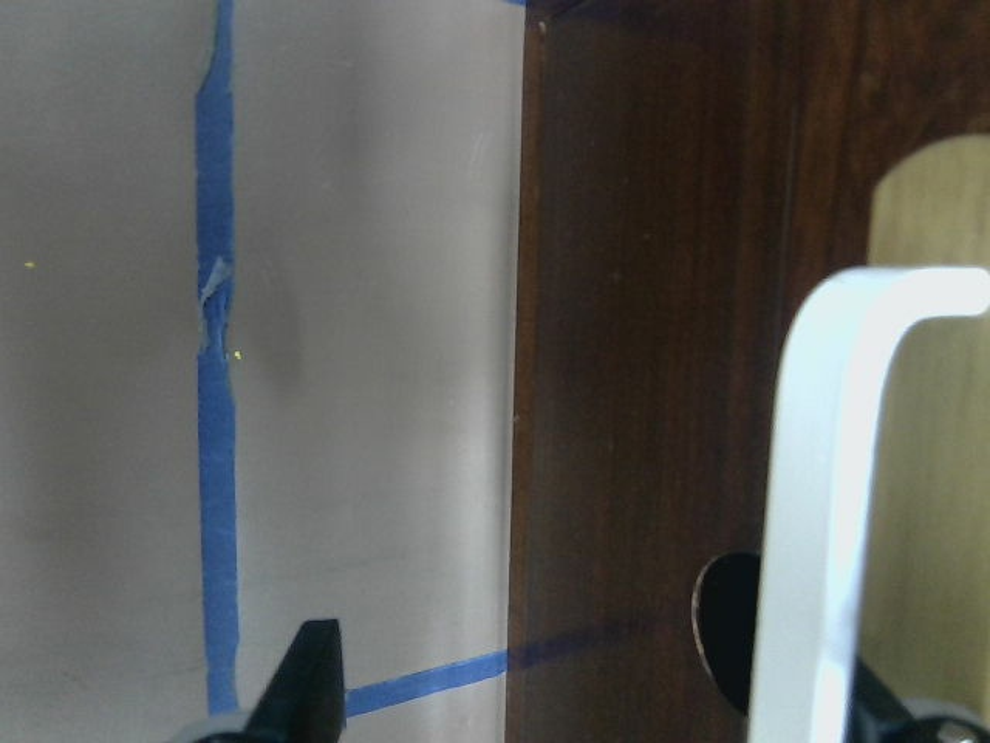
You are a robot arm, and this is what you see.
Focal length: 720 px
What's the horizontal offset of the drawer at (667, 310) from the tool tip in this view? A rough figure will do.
Close to 3 cm to the right.
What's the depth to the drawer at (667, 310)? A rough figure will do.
It's 19 cm away.
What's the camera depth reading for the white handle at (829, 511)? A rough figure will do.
Maybe 10 cm.
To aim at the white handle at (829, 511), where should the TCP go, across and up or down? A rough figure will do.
The move is 4 cm to the right and 4 cm up.
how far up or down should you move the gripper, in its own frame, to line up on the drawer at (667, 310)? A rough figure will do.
Should be 7 cm up.
